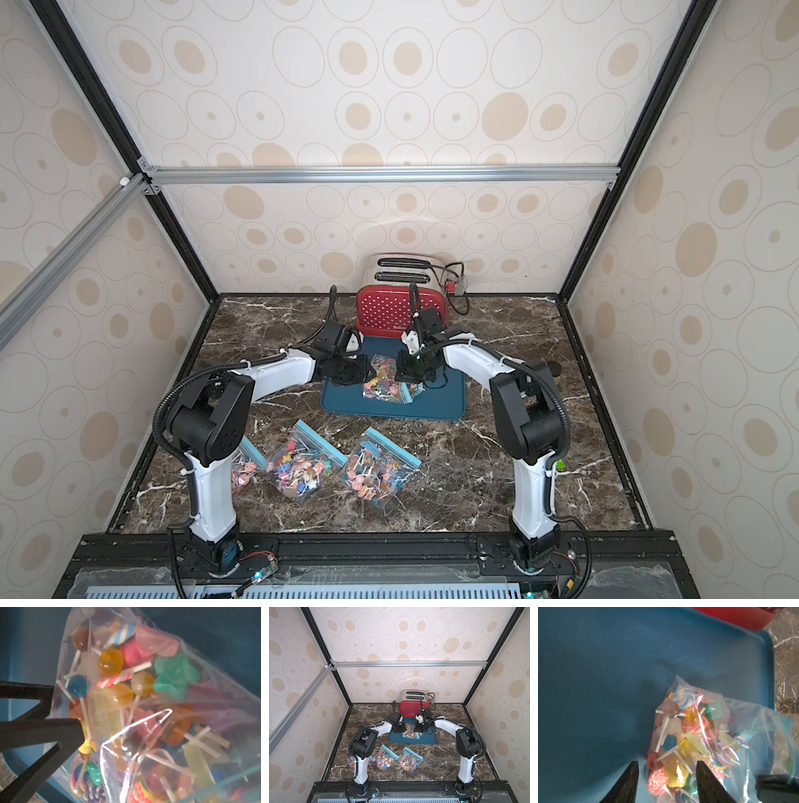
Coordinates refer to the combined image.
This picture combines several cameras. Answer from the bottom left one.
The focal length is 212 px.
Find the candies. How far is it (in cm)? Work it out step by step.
Location: (137, 686)
Edges: (130, 684), (153, 684)
Size in the image = 153 − 130 = 23 px
True size ≈ 1.2 cm
Distance = focal length × true size / size in the image = 212 × 1.2 / 23 = 11.1 cm
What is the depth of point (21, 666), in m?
0.210
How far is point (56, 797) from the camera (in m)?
0.213
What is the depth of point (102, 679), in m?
0.114
